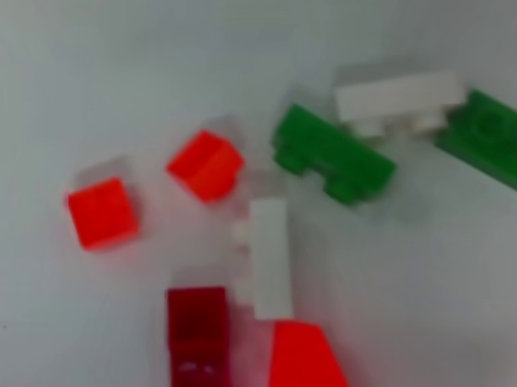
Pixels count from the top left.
If columns are counted from the image's left edge, is the red block at pixel [208, 165]'s column number minus the green block at pixel [308, 143]'s positive or negative? -> negative
If I put my fingers on the left side of the white block at pixel [413, 100], from the camera's view, are they between the white block at pixel [413, 100] and the green block at pixel [308, 143]? -> yes
Is the horizontal gap from the white block at pixel [413, 100] to the right edge bigger than half the image width? -> no
